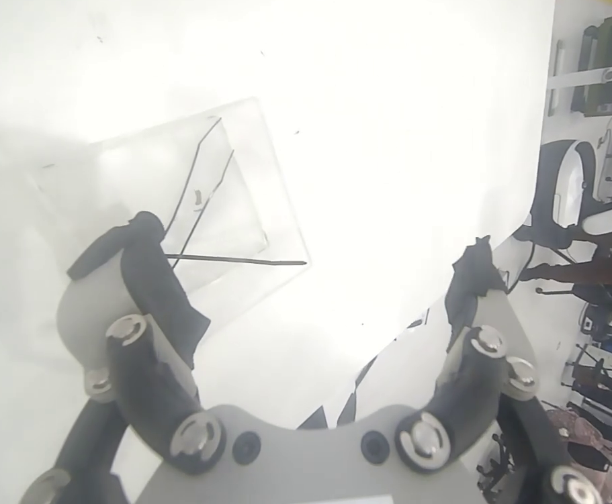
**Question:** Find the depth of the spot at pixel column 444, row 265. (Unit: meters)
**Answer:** I'd estimate 0.350 m.

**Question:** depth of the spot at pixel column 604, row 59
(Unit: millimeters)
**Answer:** Approximately 2072 mm.

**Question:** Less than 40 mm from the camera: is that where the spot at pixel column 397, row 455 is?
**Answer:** No

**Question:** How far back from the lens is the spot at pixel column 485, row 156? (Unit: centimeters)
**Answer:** 34.7 cm or so.

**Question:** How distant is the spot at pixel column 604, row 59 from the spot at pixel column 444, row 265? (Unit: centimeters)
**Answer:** They're about 308.9 cm apart.

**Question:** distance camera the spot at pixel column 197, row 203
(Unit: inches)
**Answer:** Approximately 6.6 in.

